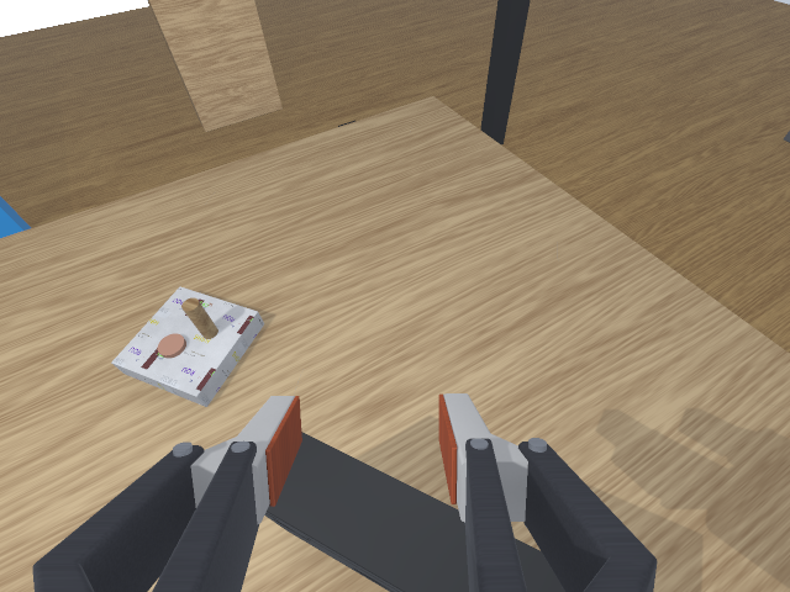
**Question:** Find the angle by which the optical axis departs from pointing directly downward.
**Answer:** 38 deg

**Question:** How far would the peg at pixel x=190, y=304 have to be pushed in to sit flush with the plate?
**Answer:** 6 cm

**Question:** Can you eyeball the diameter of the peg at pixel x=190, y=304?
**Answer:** 2 cm

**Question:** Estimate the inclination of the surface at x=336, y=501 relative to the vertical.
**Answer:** 90 deg

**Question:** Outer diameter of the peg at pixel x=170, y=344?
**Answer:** 3 cm

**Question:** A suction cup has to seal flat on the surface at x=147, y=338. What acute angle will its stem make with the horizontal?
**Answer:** 90 deg

